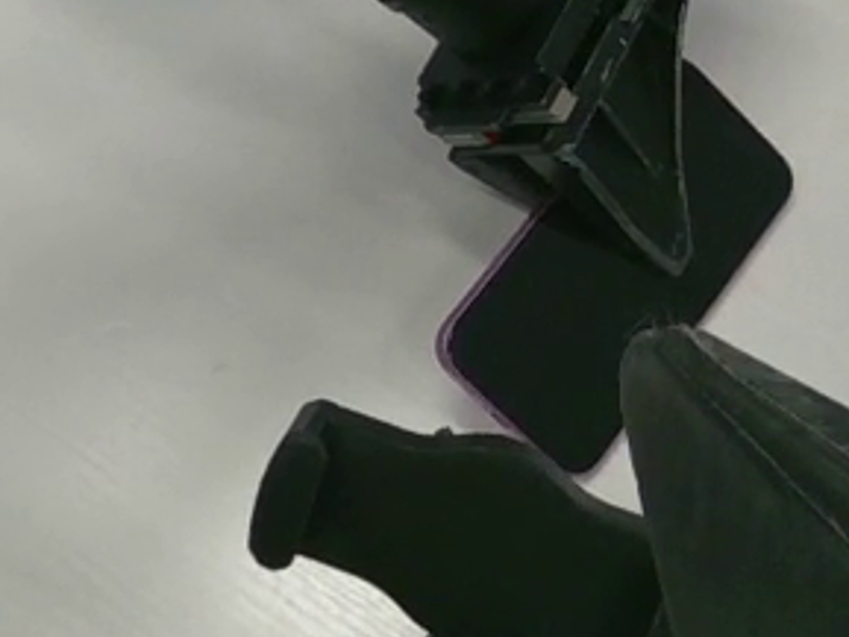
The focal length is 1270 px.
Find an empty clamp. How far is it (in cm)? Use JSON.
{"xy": [453, 521], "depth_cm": 21.7}
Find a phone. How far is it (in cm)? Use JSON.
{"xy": [600, 286], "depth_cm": 45.2}
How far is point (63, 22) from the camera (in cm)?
56.8
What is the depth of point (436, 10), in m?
0.405
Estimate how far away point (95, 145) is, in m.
0.531
